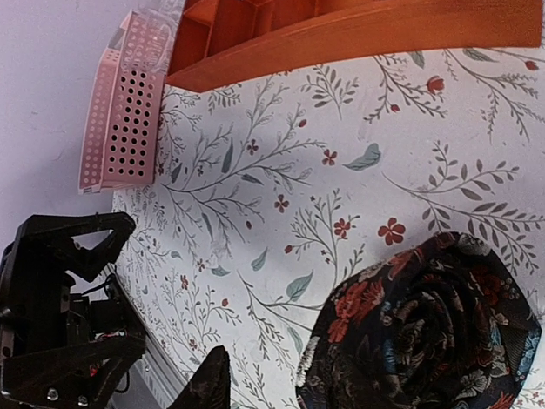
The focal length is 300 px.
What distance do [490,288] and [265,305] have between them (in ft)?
0.573

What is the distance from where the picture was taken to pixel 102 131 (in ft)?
1.691

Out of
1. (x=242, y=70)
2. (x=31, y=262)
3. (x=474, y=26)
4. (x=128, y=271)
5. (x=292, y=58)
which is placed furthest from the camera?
(x=128, y=271)

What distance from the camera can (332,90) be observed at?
8.04 inches

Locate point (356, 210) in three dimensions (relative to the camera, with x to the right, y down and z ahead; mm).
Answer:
(54, 4, 187)

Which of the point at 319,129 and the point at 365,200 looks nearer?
the point at 365,200

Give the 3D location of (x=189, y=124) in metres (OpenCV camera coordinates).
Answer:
(-0.103, -0.099, 0.349)

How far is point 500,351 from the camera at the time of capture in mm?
109

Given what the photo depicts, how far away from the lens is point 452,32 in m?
0.124

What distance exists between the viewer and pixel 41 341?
0.414ft

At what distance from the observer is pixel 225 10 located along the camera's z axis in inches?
9.58

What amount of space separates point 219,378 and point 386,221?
135 mm

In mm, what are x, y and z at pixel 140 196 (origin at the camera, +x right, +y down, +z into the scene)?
(-216, -13, 454)

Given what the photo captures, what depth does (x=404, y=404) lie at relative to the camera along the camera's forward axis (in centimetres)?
6.7

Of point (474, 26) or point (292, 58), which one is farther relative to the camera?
point (292, 58)

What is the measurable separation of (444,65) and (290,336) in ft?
0.725

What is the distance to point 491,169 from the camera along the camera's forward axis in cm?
12.8

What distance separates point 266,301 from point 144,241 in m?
0.273

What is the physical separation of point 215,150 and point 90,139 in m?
0.365

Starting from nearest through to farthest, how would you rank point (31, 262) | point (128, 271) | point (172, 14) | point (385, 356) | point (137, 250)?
1. point (385, 356)
2. point (31, 262)
3. point (172, 14)
4. point (137, 250)
5. point (128, 271)

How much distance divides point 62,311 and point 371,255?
211 millimetres

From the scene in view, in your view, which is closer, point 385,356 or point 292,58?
point 385,356

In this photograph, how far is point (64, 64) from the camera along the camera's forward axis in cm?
46.6
